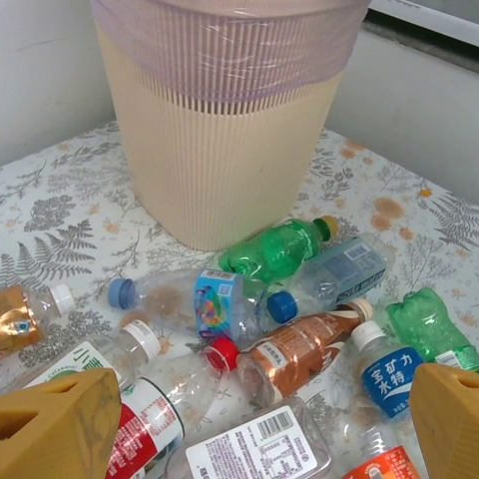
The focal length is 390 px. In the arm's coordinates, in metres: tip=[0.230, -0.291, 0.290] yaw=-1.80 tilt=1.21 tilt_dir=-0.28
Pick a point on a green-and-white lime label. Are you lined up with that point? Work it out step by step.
Green-and-white lime label: at (464, 358)
Going straight down, the gripper lands: below the picture
Offset right in the picture ≈ 0.221 m
Offset up in the picture ≈ 0.136 m
Picture right, in the arm's axes = (cos(yaw), sin(yaw)) = (cos(-1.80), sin(-1.80)) = (-0.227, -0.974)
Picture up, in the arm's axes = (-sin(yaw), cos(yaw)) = (0.974, -0.227)
Move = offset right · picture right + offset up · picture up = 0.221 · (-0.227, -0.974) + 0.136 · (0.974, -0.227) = (0.082, -0.246) m
Target = tip + move = (0.230, -0.291) + (0.082, -0.246) = (0.312, -0.537) m
Length of the move = √(0.082² + (-0.246)²) = 0.259 m
Lined up (within 0.02 m)? 0.259 ≥ 0.02, so no
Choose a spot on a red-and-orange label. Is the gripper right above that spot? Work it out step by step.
Red-and-orange label: at (393, 464)
Going straight down, the gripper lands: below the picture
Offset right in the picture ≈ 0.128 m
Offset up in the picture ≈ 0.043 m
Picture right, in the arm's axes = (cos(yaw), sin(yaw)) = (cos(-1.80), sin(-1.80)) = (-0.227, -0.974)
Picture up, in the arm's axes = (-sin(yaw), cos(yaw)) = (0.974, -0.227)
Move = offset right · picture right + offset up · picture up = 0.128 · (-0.227, -0.974) + 0.043 · (0.974, -0.227) = (0.013, -0.134) m
Target = tip + move = (0.230, -0.291) + (0.013, -0.134) = (0.243, -0.425) m
Length of the move = √(0.013² + (-0.134)²) = 0.135 m
Lined up (within 0.02 m)? 0.135 ≥ 0.02, so no
